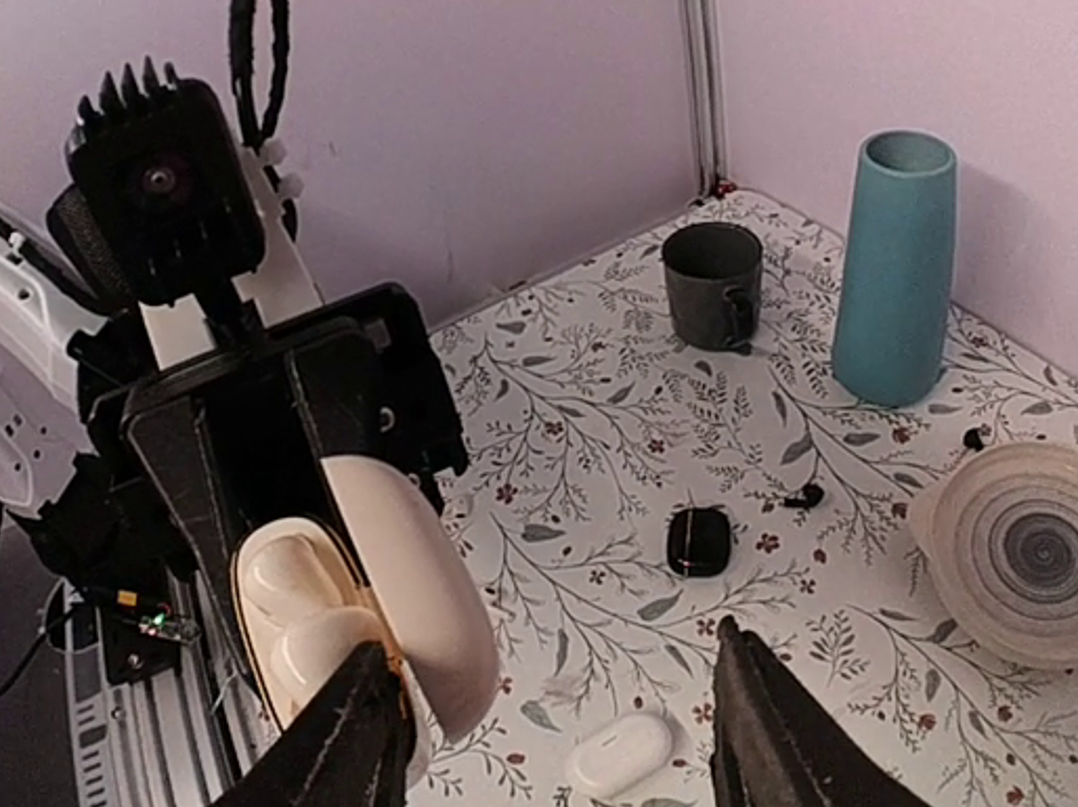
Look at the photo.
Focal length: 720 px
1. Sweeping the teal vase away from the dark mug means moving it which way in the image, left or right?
right
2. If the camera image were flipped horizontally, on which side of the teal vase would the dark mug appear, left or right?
right
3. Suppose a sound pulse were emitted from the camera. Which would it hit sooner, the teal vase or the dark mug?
the teal vase
